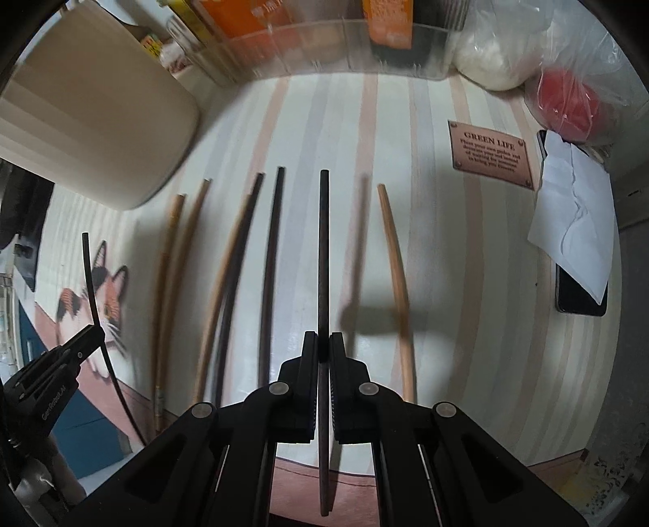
### What's the camera depth reading for pixel (474, 151)? Measure in cm.
14.6

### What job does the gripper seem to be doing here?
Picking up thin sticks

### Please identify which of the striped mat near (446, 283) and pixel (152, 168) is nearest the camera.
striped mat near (446, 283)

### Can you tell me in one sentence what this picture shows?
A black gripper holds a dark stick over a striped tabletop where several brown and black sticks lie, with a cream container, a clear tray, a small plaque and a phone with white paper on it around them.

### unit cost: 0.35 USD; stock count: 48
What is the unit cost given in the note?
The unit cost is 0.35 USD.

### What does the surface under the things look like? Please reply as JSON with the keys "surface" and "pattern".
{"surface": "tabletop with a light covering", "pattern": "pale stripes with a cartoon animal and a pink edge"}

